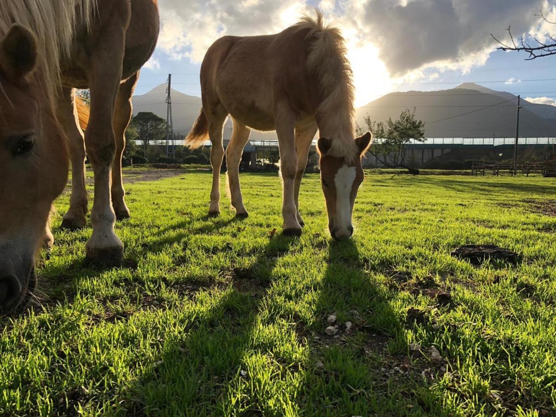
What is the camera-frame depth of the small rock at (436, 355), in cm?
151.9
